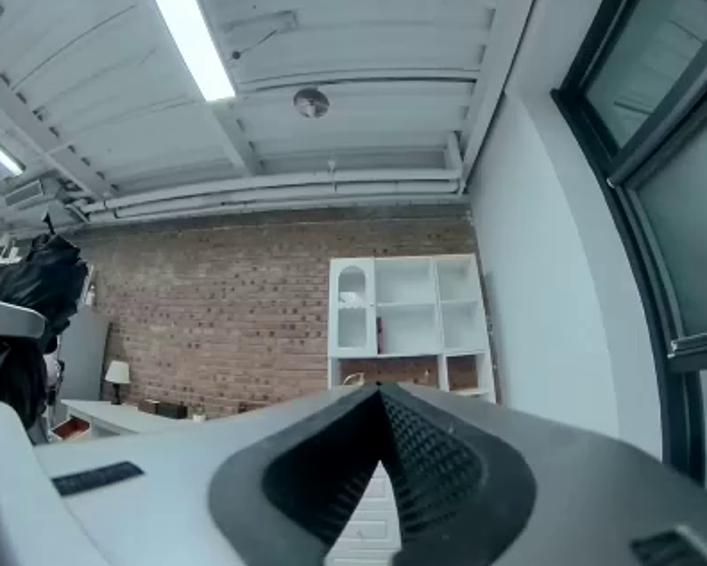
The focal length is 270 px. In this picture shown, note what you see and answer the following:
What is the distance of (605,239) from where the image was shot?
0.88m

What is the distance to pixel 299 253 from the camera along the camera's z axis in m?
2.31

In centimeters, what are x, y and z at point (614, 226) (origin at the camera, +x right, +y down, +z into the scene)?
(118.5, -22.7, 89.2)

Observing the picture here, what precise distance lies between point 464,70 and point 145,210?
3057 mm

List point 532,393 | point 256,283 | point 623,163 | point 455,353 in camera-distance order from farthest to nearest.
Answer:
point 256,283, point 455,353, point 532,393, point 623,163

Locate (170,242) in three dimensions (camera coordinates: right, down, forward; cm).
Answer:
(-186.7, -36.9, 249.9)

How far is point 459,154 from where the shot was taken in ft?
6.19

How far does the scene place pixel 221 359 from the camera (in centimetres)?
210.8

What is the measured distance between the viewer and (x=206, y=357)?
212.5 cm

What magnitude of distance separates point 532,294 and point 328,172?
1636 millimetres

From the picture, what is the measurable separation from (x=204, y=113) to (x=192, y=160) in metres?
0.86

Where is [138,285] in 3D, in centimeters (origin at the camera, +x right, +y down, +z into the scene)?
(-217.6, 7.5, 240.7)

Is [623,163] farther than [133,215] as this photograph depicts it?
No

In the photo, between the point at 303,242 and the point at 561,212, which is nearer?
the point at 561,212

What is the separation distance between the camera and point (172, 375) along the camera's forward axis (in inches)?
83.04

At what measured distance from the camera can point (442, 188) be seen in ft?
6.62

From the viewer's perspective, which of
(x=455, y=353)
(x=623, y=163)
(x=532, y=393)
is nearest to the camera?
(x=623, y=163)

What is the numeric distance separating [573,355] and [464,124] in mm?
1813

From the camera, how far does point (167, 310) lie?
228.8 centimetres

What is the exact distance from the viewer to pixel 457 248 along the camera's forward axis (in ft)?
7.10

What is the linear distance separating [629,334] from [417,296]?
1375 millimetres

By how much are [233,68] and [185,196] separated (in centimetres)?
127.0

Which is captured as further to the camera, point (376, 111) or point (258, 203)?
point (258, 203)
